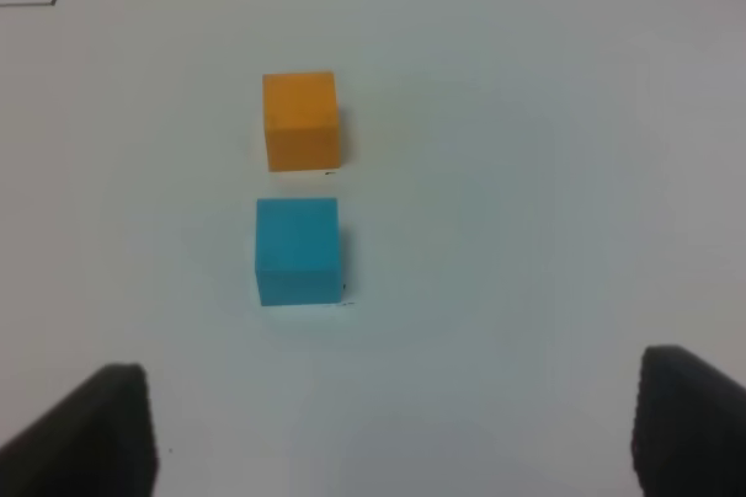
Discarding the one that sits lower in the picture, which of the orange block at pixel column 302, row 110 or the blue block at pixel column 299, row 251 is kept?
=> the orange block
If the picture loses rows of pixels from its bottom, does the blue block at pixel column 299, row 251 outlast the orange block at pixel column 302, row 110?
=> no
